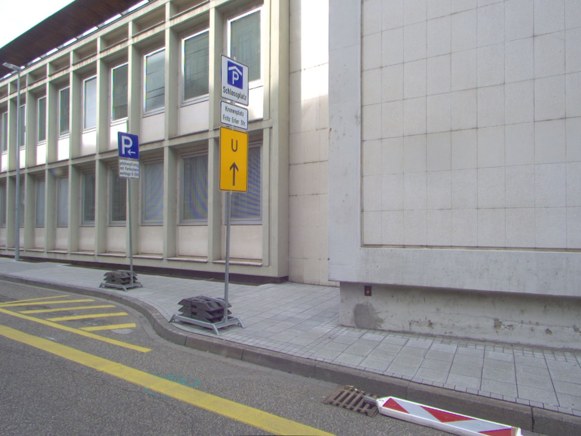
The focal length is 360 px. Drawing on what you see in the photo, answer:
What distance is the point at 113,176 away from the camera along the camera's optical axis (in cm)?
1344

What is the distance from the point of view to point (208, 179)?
10.6 metres

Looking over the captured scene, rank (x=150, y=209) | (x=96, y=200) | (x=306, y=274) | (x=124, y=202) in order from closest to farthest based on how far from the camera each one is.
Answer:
(x=306, y=274) < (x=150, y=209) < (x=124, y=202) < (x=96, y=200)

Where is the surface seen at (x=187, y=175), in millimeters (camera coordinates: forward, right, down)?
(11677, -3415, -1351)

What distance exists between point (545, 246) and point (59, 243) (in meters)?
17.1

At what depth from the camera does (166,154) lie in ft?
37.3

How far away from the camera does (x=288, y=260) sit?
9.45 metres

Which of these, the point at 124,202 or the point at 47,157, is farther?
the point at 47,157

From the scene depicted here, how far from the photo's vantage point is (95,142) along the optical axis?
46.2 ft

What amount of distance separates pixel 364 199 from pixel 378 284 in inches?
47.8

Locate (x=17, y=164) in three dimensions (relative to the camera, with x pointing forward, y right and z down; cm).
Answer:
(1751, -1379, -261)

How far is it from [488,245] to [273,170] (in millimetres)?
5675

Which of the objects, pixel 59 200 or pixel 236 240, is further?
pixel 59 200

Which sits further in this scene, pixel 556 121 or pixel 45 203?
pixel 45 203

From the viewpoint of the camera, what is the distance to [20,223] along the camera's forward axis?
16115 mm

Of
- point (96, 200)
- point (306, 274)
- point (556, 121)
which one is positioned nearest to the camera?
point (556, 121)

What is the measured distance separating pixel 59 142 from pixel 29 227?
4216 mm

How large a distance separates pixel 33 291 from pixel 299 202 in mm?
7275

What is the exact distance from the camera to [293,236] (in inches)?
374

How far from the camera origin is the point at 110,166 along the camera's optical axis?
531 inches

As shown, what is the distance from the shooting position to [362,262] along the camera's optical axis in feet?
17.3

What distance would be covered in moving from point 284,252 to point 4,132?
61.2 feet

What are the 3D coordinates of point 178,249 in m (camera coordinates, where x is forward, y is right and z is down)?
(11.44, -3.66, 0.99)
